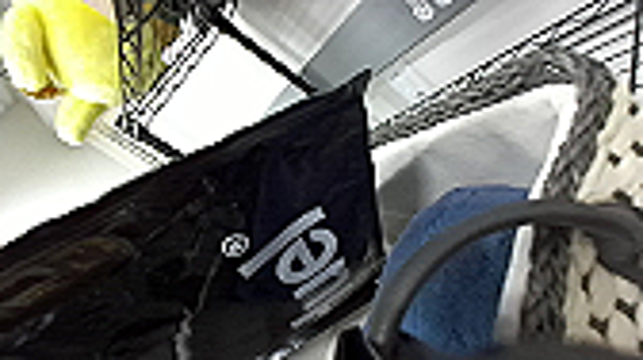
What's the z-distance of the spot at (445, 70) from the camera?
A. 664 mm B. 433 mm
A
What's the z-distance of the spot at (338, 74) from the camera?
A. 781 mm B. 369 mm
A
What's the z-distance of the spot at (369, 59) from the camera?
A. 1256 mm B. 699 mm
B
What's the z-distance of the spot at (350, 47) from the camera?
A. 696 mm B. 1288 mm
A
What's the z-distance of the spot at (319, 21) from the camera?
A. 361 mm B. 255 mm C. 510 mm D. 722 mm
D
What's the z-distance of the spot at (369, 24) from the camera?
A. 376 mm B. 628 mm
B
